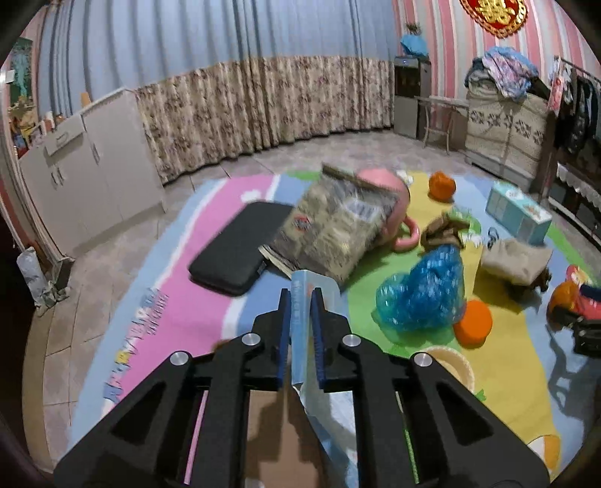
Of the spot at pixel (203,282) and the spot at pixel (168,162), the more distant from the viewpoint is the spot at pixel (168,162).
The z-distance from the camera to the spot at pixel (123,294) is 839 millimetres.
Depth-wise, the spot at pixel (155,198) exceeds the spot at pixel (291,234) by 1102 millimetres.
